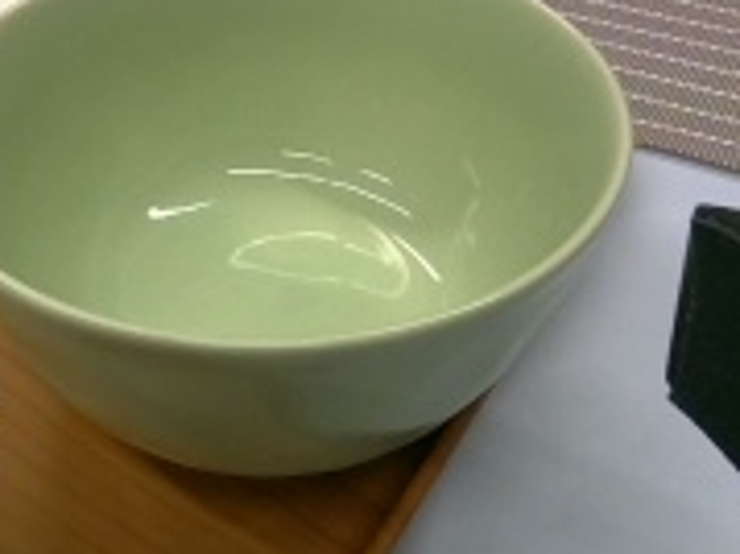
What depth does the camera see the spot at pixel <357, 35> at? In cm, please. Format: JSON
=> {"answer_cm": 21.3}
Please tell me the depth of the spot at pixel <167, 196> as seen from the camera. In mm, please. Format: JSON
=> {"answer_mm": 219}
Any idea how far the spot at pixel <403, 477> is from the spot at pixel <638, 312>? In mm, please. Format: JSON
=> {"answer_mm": 73}
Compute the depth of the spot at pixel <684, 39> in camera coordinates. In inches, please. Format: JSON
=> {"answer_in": 11.8}
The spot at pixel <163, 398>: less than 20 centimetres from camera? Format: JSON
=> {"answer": true}
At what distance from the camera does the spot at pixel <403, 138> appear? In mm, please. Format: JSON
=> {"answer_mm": 217}
